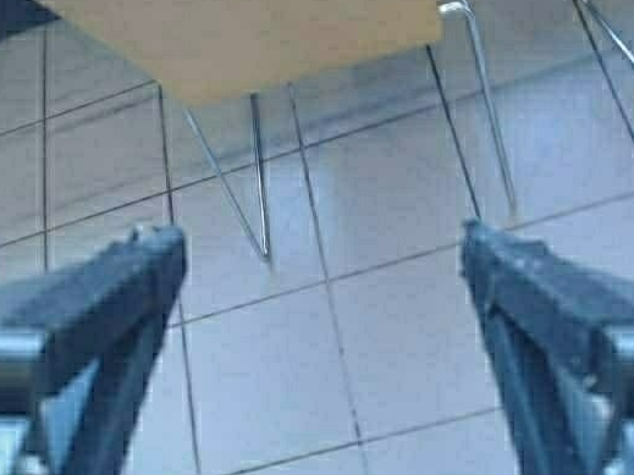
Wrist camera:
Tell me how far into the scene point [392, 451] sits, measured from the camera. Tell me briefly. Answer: 1.26 m from the camera.
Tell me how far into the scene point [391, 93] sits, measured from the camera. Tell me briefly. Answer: Estimated at 1.47 m.
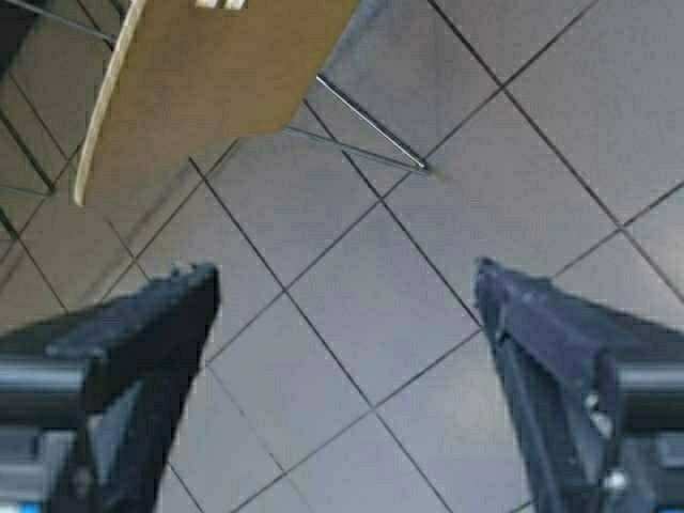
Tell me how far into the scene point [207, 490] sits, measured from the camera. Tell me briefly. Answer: 1.53 m from the camera.
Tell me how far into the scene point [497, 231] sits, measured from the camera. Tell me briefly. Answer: Estimated at 1.10 m.
